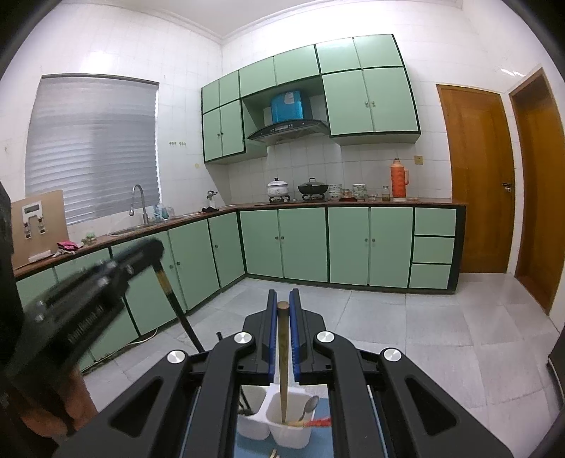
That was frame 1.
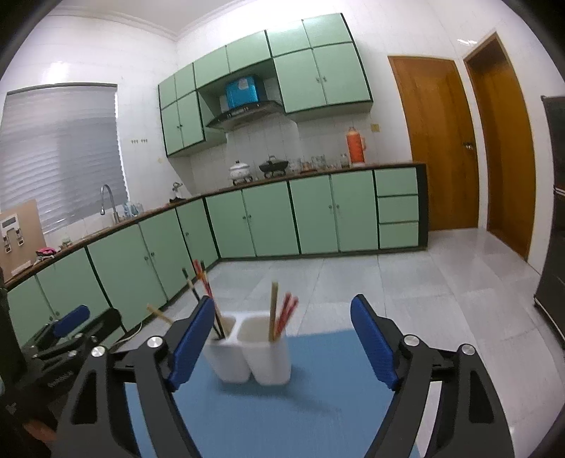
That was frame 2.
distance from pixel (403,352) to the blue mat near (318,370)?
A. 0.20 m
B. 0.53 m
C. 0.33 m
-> C
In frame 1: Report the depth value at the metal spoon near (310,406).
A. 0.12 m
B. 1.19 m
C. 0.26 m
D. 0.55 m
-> C
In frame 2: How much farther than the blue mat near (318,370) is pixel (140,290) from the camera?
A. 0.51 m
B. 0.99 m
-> B
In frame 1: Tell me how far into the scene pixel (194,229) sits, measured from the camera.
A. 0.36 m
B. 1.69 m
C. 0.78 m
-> B
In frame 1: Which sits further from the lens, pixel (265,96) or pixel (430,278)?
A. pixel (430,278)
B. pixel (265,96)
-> B
